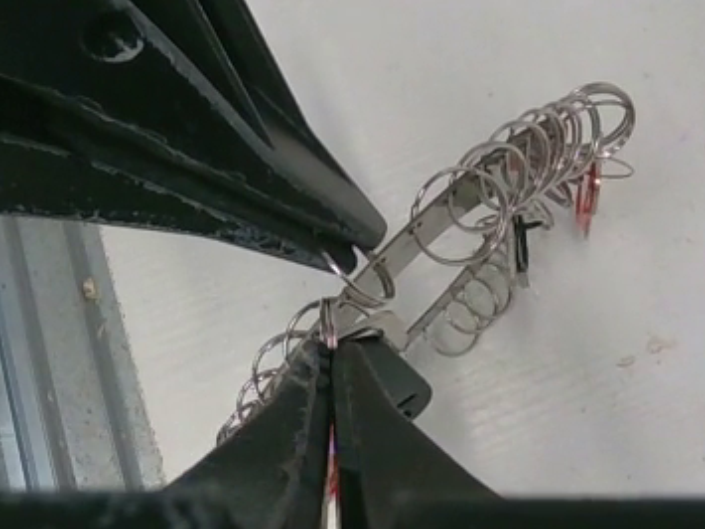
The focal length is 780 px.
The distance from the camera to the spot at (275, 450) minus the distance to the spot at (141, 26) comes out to -2.1 cm.
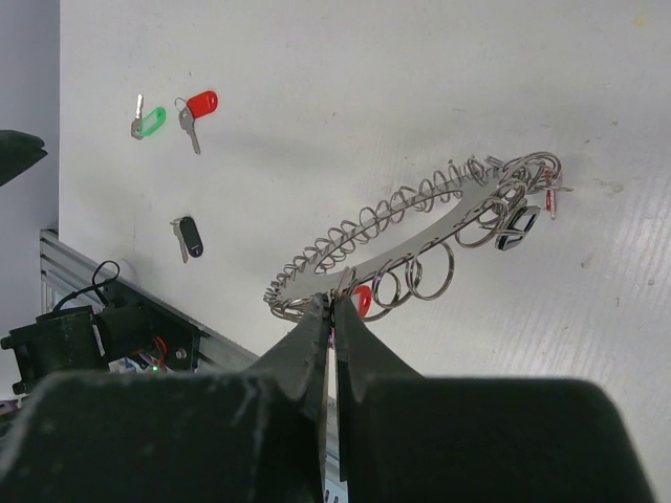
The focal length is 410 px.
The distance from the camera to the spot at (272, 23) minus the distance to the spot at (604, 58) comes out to 12.8 cm.
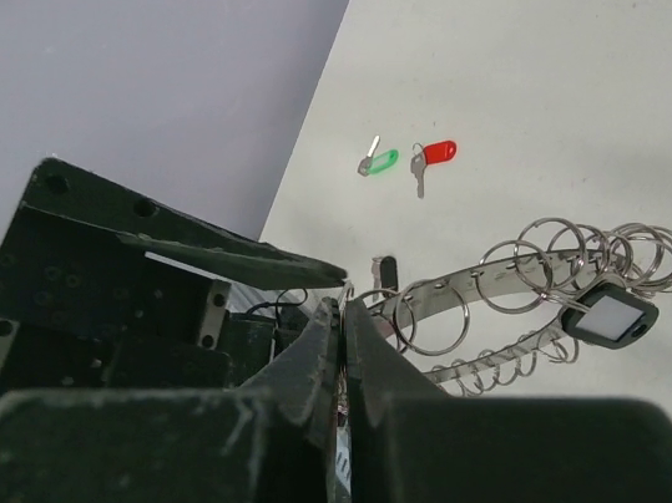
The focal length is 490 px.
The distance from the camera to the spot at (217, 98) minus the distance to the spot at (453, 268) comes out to 28.5 cm.
